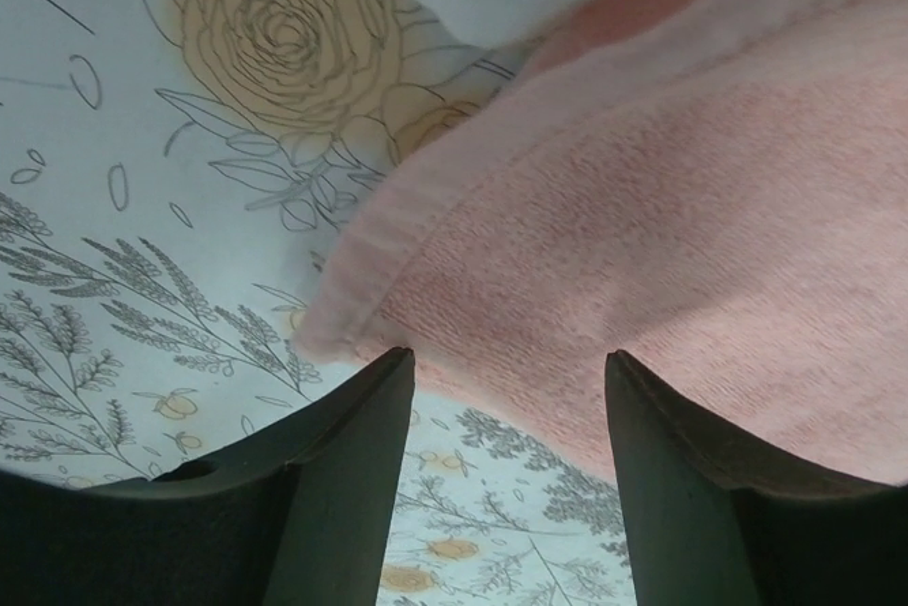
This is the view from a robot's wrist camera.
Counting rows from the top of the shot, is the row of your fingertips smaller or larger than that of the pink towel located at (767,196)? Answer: larger
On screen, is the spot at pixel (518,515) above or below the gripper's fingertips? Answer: below
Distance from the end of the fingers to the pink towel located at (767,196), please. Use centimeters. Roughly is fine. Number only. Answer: 7
